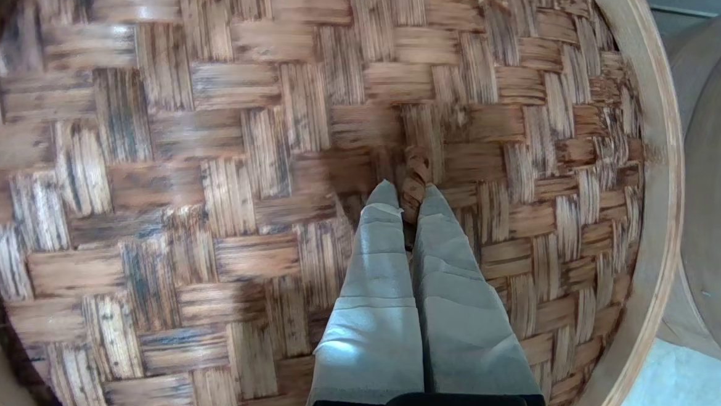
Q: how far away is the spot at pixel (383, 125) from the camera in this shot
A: 13.9 cm
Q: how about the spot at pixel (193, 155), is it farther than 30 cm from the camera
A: no
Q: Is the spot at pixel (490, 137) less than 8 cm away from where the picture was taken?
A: no
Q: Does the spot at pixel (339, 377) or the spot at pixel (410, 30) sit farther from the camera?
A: the spot at pixel (410, 30)
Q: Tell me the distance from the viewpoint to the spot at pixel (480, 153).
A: 14.9 cm
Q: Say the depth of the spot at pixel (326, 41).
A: 13.3 cm
